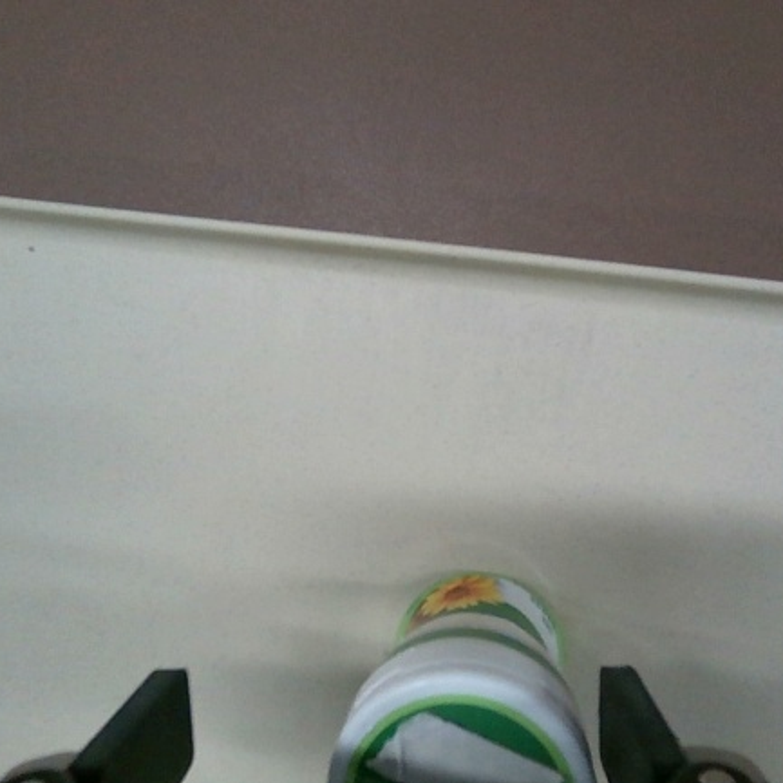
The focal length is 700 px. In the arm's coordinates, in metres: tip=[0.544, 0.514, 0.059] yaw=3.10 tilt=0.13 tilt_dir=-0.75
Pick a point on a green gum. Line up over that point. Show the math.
Green gum: pixel (462, 769)
Where the gripper would land: (398, 674)
Offset right in the picture ≈ 0.015 m
Offset up in the picture ≈ -0.010 m
Picture right, in the arm's axes = (cos(yaw), sin(yaw)) = (cos(3.10), sin(3.10)) = (-0.999, 0.042)
Picture up, in the arm's axes = (-sin(yaw), cos(yaw)) = (-0.042, -0.999)
Move = offset right × picture right + offset up × picture up = 0.015 × (-0.999, 0.042) + (-0.010) × (-0.042, -0.999) = (-0.015, 0.011) m
Target = tip + move = (0.544, 0.514) + (-0.015, 0.011) = (0.529, 0.525) m
Distance to move = √((-0.015)² + 0.011²) = 0.019 m
Lined up to begin with (within 0.02 m)? 0.019 < 0.02, so yes
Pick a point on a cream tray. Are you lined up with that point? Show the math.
Cream tray: pixel (127, 362)
Where the gripper would land: (398, 674)
Offset right in the picture ≈ -0.100 m
Offset up in the picture ≈ 0.076 m
Picture right, in the arm's axes = (cos(yaw), sin(yaw)) = (cos(3.10), sin(3.10)) = (-0.999, 0.042)
Picture up, in the arm's axes = (-sin(yaw), cos(yaw)) = (-0.042, -0.999)
Move = offset right × picture right + offset up × picture up = -0.100 × (-0.999, 0.042) + 0.076 × (-0.042, -0.999) = (0.097, -0.080) m
Target = tip + move = (0.544, 0.514) + (0.097, -0.080) = (0.641, 0.434) m
Distance to move = √(0.097² + (-0.080)²) = 0.126 m
Lined up (within 0.02 m)? 0.126 ≥ 0.02, so no
